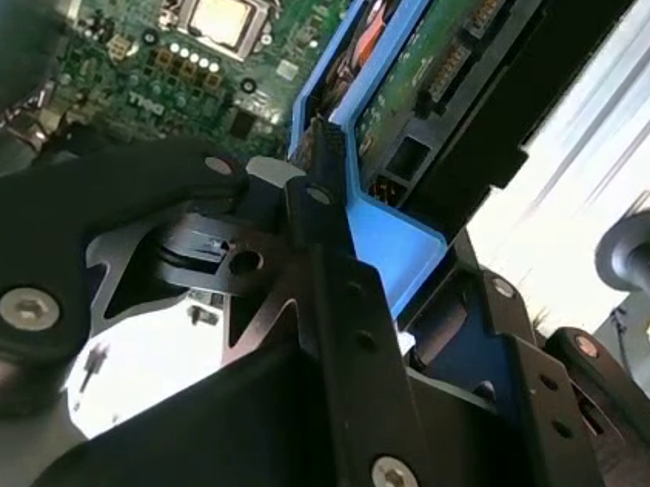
Guess how far pixel (94,369) is from the lens. Tell me briefly.
Approximately 22.5 inches.
For this image, determine the depth of pixel (308,259). Tell me briefly.
Pixel (308,259) sits about 3.7 inches away.
What's the 3D distance pixel (94,369) to pixel (308,259)? Tell me briefly.
Just about 21.1 inches.
Which is further into the scene, pixel (253,65) or pixel (361,361)? Tell me briefly.
The more distant is pixel (253,65).
Less than 6 inches from the camera: is that where pixel (524,396) is? Reply YES or NO.
YES
